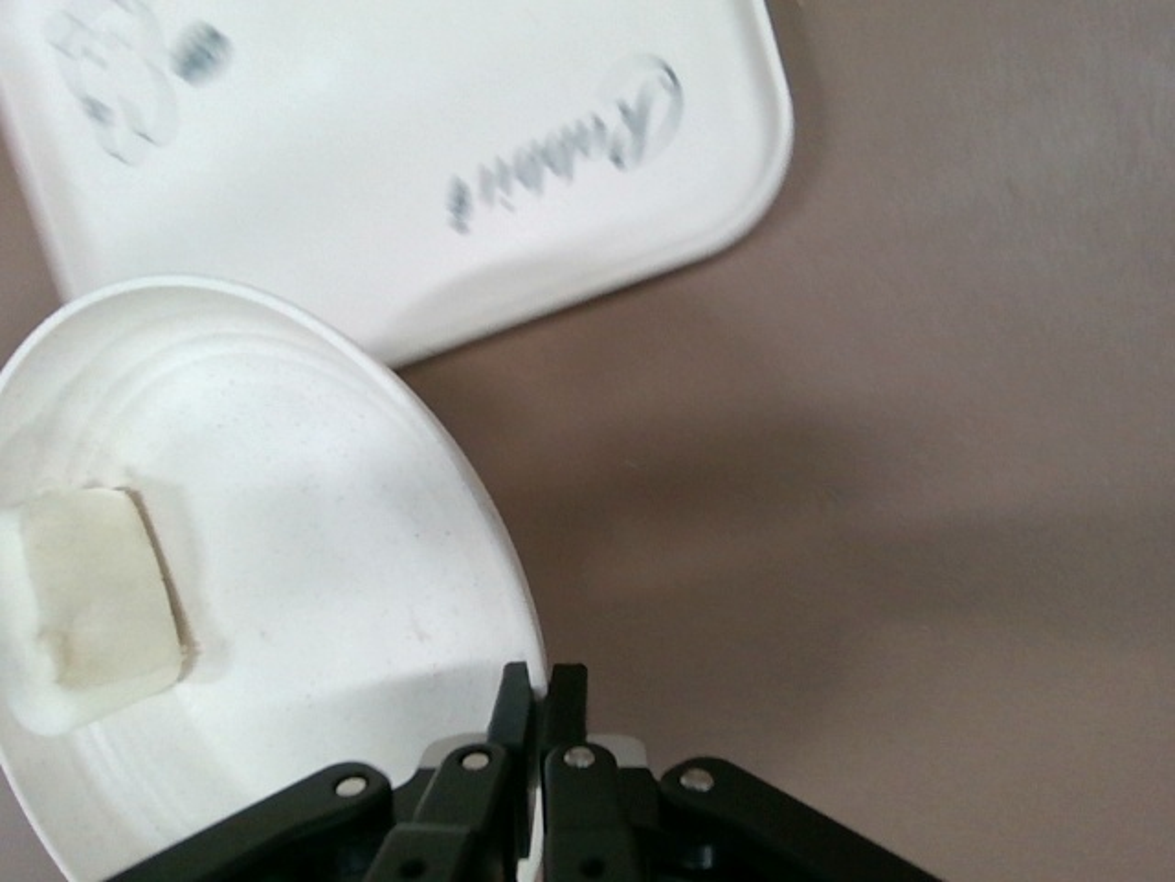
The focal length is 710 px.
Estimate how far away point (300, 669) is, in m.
0.189
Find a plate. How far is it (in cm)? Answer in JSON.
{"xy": [314, 533], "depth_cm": 17.8}
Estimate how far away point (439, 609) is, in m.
0.168
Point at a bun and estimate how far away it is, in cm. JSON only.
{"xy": [83, 607], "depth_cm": 17.9}
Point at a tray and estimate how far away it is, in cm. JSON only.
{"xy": [421, 168], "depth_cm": 24.0}
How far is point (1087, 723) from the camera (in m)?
0.196
